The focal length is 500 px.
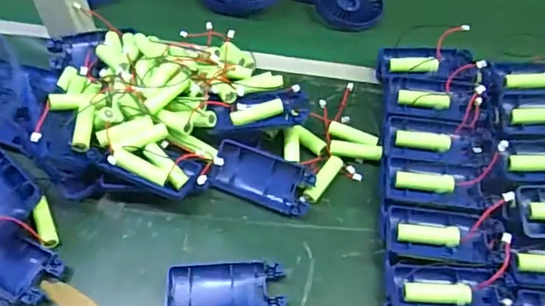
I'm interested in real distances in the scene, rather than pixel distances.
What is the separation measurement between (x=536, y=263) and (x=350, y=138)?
0.624ft

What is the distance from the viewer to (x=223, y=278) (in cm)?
40.8

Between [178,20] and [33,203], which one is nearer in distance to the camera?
[33,203]

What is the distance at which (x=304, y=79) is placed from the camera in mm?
537

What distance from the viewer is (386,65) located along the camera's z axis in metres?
0.525

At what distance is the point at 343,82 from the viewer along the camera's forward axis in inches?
21.00

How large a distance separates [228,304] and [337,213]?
5.00 inches

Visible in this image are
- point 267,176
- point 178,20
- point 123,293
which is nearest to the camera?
point 123,293

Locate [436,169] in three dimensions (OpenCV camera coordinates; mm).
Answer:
(148, 14, 444)

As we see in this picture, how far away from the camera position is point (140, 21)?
0.617 m

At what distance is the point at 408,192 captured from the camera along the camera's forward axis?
17.31 inches

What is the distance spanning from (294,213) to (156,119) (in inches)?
5.86

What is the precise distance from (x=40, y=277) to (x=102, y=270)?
48mm

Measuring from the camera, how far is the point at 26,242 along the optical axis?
41.5 cm

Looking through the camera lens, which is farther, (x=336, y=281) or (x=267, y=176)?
(x=267, y=176)

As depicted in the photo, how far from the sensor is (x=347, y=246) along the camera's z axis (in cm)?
43.3

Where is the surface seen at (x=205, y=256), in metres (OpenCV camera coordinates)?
(-0.057, 0.088, 0.423)

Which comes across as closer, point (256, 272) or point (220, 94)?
point (256, 272)

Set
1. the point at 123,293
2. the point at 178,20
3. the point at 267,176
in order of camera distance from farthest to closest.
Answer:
1. the point at 178,20
2. the point at 267,176
3. the point at 123,293

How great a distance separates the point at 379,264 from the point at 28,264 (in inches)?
11.65

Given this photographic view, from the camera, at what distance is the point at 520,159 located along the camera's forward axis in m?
0.434

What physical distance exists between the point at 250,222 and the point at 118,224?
116mm

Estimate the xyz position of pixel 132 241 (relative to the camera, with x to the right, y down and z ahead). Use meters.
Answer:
(-0.121, 0.077, 0.429)
